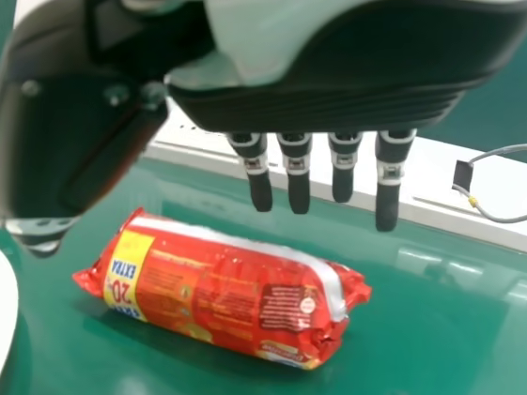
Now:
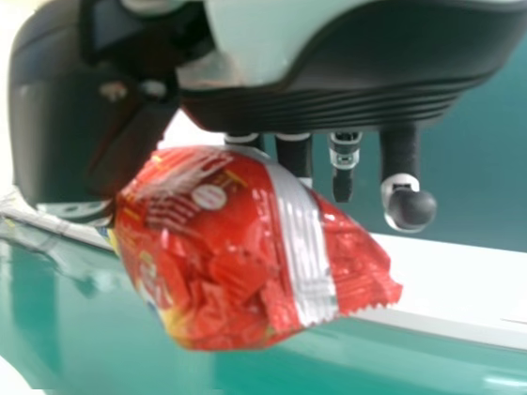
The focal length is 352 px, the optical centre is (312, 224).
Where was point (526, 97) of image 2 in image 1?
out of view
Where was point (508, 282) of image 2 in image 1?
[425, 166]
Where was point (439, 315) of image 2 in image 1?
[358, 191]
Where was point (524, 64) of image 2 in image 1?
out of view
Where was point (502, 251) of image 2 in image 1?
[423, 138]
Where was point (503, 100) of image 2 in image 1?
out of view
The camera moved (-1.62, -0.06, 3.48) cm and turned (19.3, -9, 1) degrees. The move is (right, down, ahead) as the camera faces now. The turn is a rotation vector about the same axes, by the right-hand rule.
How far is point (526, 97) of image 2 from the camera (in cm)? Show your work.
In image 1: out of view, so can't triangulate
Depth by eye ≈ 38.4 cm
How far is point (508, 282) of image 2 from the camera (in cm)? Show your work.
In image 1: (425, 166)
Lens distortion: too large to triangulate
Depth by eye ≈ 36.2 cm
